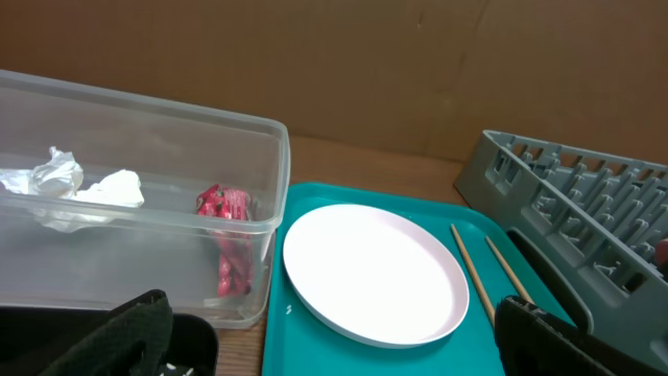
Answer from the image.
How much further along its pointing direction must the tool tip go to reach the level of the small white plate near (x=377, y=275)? Roughly 199 millimetres.
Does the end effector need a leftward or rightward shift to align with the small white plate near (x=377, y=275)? Right.
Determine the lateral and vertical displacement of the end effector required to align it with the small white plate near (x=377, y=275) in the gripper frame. 43 millimetres right and 157 millimetres down.
